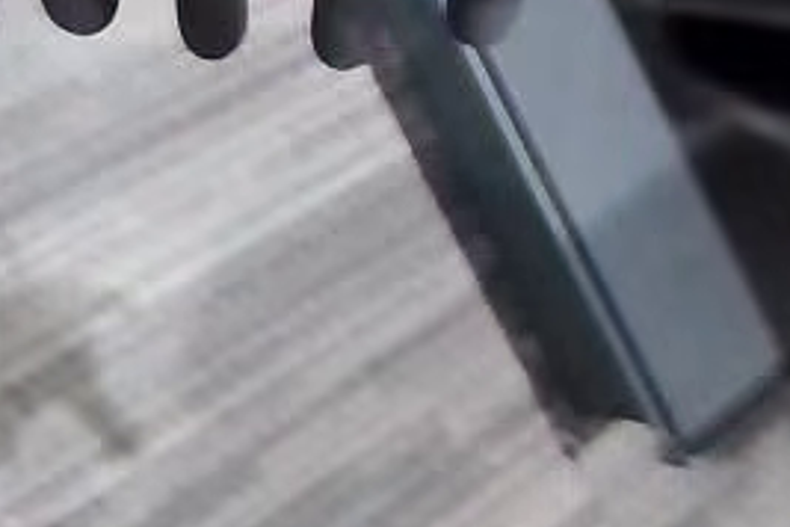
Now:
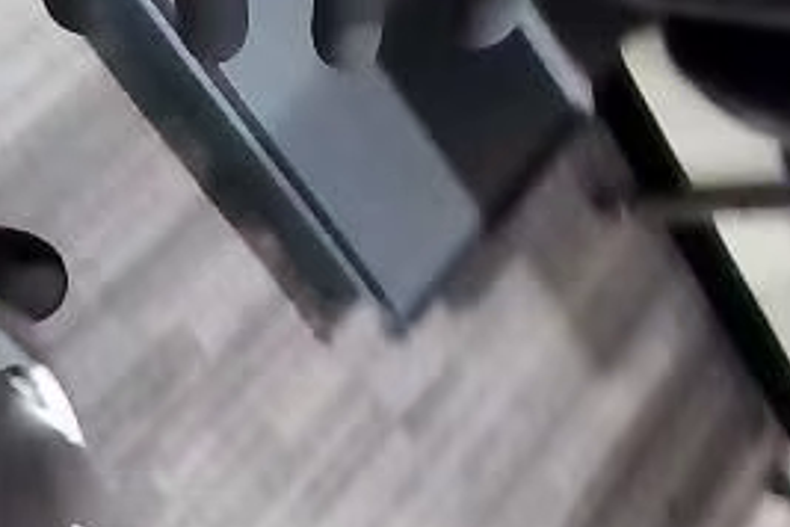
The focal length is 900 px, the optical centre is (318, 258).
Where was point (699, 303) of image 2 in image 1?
out of view
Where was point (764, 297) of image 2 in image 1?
out of view
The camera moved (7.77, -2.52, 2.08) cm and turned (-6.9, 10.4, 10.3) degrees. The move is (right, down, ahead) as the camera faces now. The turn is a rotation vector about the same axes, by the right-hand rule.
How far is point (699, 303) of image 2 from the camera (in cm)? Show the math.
Match in image 1: out of view, so can't triangulate
Depth ≈ 93.0 cm
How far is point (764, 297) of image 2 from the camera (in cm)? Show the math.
Match in image 1: out of view, so can't triangulate
Depth ≈ 86.6 cm
